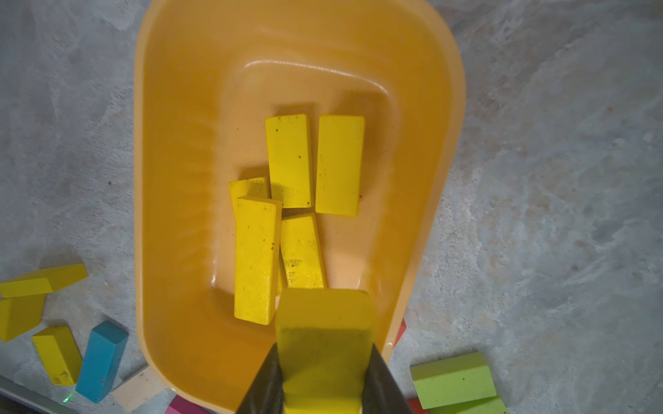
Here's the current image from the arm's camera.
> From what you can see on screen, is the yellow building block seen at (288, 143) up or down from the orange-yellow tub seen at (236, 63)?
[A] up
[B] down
[B]
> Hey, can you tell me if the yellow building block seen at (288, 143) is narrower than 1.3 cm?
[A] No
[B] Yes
[A]
